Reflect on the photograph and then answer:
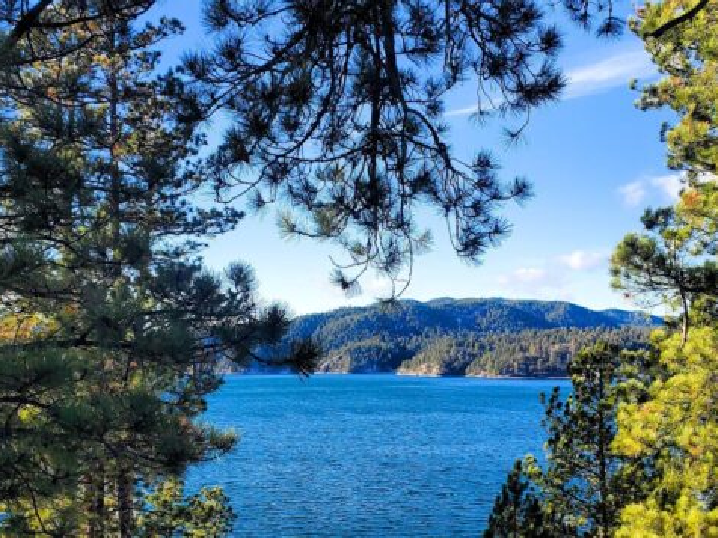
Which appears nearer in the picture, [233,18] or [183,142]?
[233,18]

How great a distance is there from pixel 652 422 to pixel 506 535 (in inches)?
116

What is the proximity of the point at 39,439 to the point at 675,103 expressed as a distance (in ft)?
22.3

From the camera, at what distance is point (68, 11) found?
171 inches

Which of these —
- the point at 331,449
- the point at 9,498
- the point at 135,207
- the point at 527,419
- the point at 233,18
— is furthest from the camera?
the point at 527,419

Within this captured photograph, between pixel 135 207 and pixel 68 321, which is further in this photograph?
pixel 135 207

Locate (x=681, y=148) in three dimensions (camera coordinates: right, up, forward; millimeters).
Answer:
(3810, 1429, 7398)

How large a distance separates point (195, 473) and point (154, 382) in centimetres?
2659

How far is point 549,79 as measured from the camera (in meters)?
3.17

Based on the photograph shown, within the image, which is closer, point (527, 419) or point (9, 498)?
point (9, 498)

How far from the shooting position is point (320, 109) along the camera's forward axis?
2.96 m

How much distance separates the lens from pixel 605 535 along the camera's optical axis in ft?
32.8

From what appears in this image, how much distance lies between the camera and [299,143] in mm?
3081

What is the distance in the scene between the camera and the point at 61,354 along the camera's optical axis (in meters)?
3.57

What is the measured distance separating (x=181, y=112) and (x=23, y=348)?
2.30m

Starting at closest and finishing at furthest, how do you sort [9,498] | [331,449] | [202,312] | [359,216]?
[359,216], [9,498], [202,312], [331,449]

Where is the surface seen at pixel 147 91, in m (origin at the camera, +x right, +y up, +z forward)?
(-1.83, 1.54, 5.35)

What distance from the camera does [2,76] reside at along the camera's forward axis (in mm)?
4045

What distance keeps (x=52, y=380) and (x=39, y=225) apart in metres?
1.58

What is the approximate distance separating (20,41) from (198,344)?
258 centimetres

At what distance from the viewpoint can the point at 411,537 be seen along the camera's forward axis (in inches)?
864

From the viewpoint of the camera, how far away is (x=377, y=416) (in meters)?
62.4

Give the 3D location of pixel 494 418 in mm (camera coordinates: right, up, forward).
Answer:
(12771, -14138, 58990)
